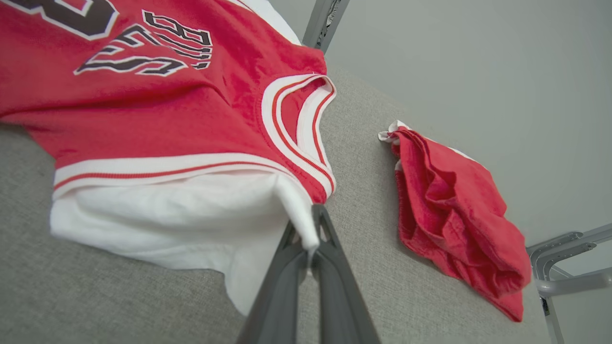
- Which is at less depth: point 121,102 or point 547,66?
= point 121,102
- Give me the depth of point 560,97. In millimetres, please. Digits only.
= 470
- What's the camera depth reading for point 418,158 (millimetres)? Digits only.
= 191
